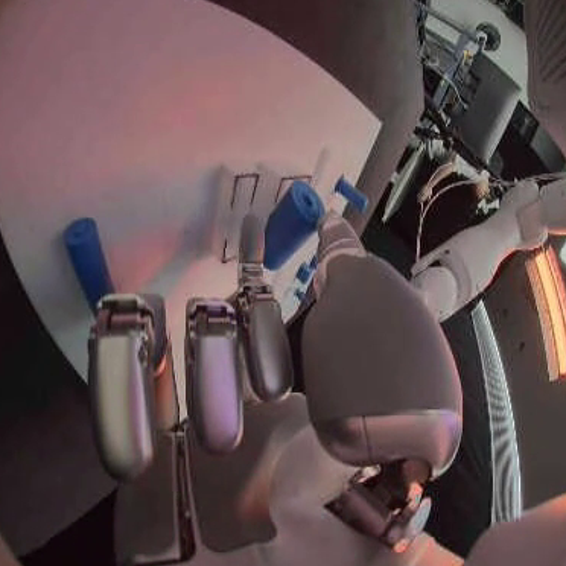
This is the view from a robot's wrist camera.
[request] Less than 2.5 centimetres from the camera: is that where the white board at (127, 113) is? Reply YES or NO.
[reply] NO
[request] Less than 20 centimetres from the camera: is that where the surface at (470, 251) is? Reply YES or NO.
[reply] NO
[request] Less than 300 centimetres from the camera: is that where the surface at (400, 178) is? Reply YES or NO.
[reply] YES
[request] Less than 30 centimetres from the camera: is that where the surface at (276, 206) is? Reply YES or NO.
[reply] YES
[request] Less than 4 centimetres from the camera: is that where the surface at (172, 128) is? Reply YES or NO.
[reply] NO
